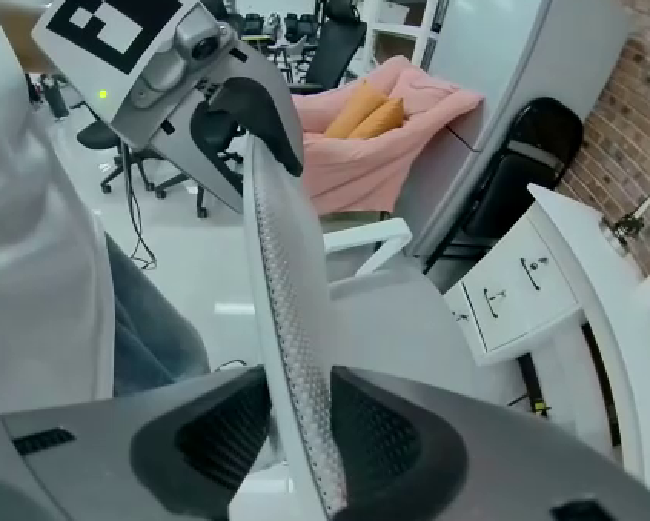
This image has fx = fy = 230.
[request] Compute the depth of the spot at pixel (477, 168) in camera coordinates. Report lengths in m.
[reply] roughly 0.823 metres
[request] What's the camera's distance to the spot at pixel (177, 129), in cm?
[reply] roughly 12.2 centimetres
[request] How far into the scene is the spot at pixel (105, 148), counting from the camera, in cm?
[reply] roughly 97.9 centimetres
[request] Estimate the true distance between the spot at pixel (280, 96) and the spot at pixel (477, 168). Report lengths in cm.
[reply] roughly 96.4 centimetres
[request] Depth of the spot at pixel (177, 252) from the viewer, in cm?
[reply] roughly 110.7 centimetres
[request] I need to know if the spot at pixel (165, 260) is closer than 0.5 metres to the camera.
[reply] no
